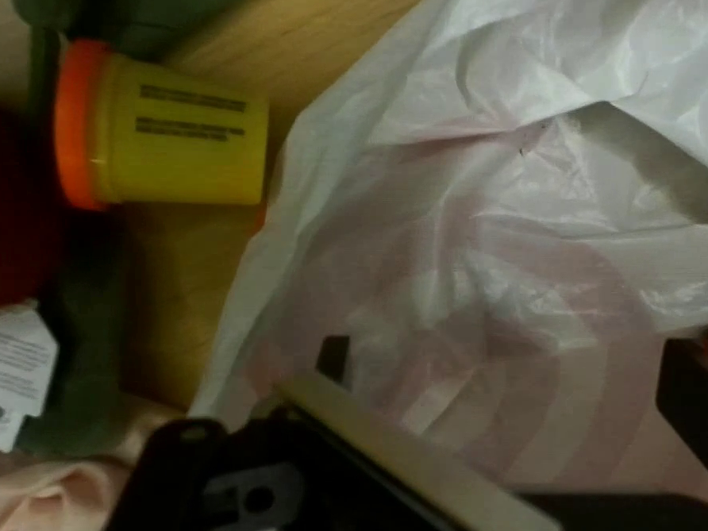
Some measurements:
Which sits further from the lens, the spot at pixel x=698, y=376 or the yellow tub @ x=181, y=138?
the yellow tub @ x=181, y=138
Of the two, the spot at pixel x=136, y=89 and the spot at pixel x=676, y=178, which one is farther back?
the spot at pixel x=676, y=178
Is the spot at pixel x=287, y=505 further back in the scene than the spot at pixel x=402, y=393? (yes/no)
no
camera to the spot at pixel x=280, y=358 distance pls
No need to be exact.
23 cm
What's the depth of the spot at pixel x=550, y=289 in this frame? No need to be exact.
22 cm
How far apart, point to point, are the spot at pixel x=698, y=376 and the yellow tub @ x=181, y=138? No need to be exact.
15 cm
